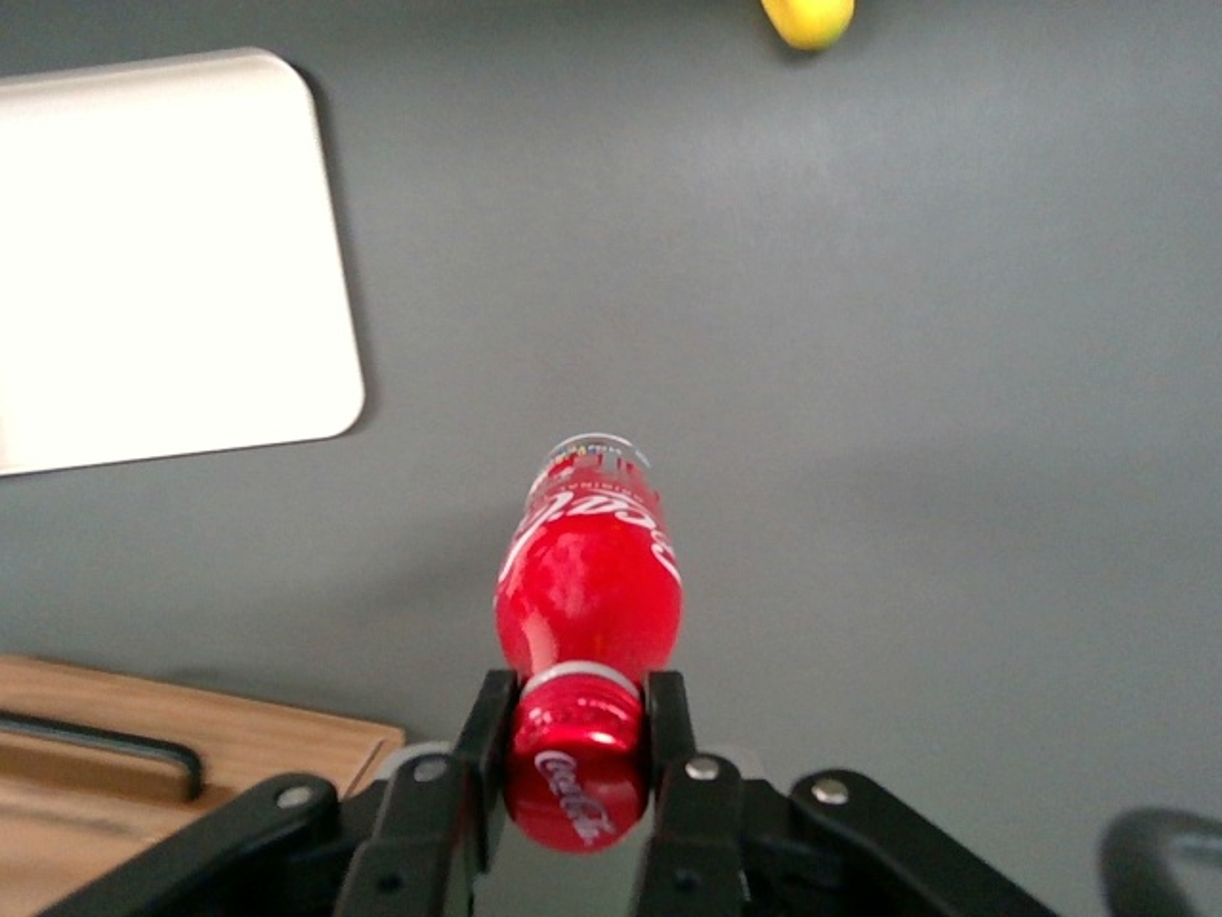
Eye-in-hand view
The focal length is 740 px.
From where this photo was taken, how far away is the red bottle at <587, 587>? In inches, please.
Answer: Depth: 6.5 inches.
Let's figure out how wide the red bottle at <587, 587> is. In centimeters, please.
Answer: Just about 4.0 centimeters.
